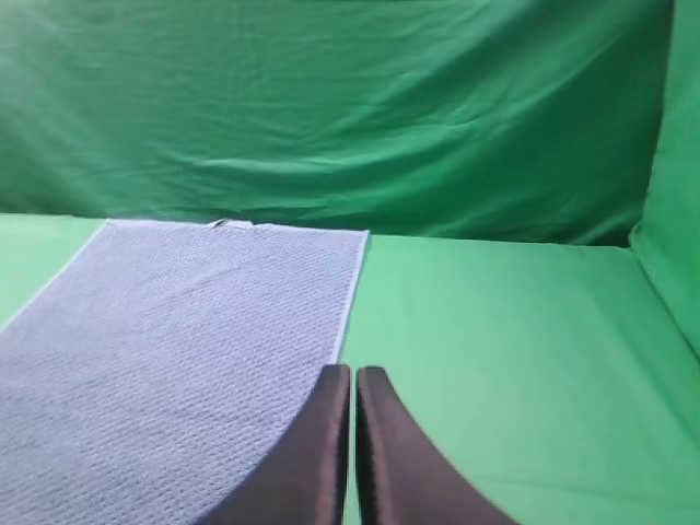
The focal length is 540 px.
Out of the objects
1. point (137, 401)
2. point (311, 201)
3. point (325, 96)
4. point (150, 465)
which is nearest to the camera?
point (150, 465)

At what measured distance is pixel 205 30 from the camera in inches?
26.73

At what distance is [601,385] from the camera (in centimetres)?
50.3

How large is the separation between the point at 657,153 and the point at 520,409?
0.35m

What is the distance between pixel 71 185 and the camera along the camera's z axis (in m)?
0.84

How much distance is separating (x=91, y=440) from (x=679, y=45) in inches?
27.32

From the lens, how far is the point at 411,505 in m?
0.07

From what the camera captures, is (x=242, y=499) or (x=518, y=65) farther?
(x=518, y=65)

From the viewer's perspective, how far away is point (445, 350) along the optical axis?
0.55 metres

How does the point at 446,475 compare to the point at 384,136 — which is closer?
the point at 446,475

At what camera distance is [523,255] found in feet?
2.24

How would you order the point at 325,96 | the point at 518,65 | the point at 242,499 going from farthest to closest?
1. the point at 325,96
2. the point at 518,65
3. the point at 242,499

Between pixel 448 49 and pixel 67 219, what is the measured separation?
0.62 meters

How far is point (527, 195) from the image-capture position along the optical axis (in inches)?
27.91

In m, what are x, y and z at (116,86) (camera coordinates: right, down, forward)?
(-0.321, -0.223, 0.748)

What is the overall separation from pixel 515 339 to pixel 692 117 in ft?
0.93

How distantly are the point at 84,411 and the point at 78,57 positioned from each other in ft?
1.58

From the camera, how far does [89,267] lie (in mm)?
722

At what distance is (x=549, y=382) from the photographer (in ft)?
1.67

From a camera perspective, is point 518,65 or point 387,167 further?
point 387,167

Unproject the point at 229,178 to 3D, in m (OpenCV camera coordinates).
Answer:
(-0.178, -0.103, 0.795)

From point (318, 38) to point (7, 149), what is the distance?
52.9 cm

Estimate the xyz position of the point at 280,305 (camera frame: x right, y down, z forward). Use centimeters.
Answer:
(-8.1, 6.6, 62.7)
